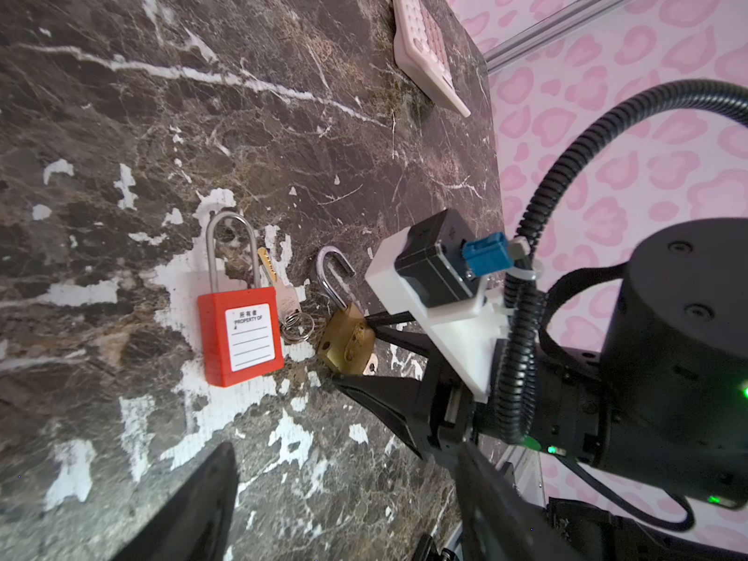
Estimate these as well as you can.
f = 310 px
Q1. If the gripper moved left, as seen from its wrist camera, would that carry it toward the red padlock seen at [238, 316]?
(1) no
(2) yes
A1. 2

Q2. If a conveyor moved the red padlock seen at [238, 316] sideways until it reached the gripper, would it carry the red padlock seen at [238, 316] left or right in the camera image?
(1) left
(2) right
A2. 2

